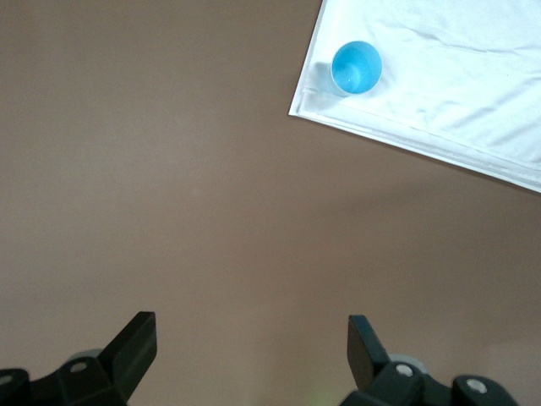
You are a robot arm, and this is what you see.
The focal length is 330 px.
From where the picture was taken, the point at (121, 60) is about 0.56 metres away.
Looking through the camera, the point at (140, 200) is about 0.60 metres away.
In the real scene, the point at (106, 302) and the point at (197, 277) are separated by 0.19 metres, point to point.
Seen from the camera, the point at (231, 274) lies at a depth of 0.63 metres.
